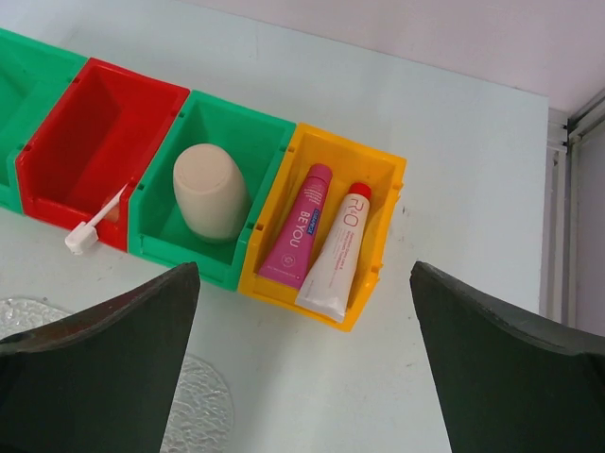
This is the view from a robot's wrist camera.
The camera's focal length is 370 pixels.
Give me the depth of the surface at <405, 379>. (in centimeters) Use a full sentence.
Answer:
From the lens, the surface at <405, 379> is about 37.8 cm away.
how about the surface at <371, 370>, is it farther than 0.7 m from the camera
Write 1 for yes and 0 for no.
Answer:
0
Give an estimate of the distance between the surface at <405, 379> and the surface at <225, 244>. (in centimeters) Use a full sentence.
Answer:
The segment joining the surface at <405, 379> and the surface at <225, 244> has a length of 23.9 cm.
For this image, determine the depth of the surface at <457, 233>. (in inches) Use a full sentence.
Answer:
Measured from the camera, the surface at <457, 233> is 17.3 in away.
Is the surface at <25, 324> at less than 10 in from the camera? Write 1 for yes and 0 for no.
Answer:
0
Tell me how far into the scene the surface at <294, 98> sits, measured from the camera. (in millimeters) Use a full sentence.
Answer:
From the viewpoint of this photo, the surface at <294, 98> is 495 mm away.
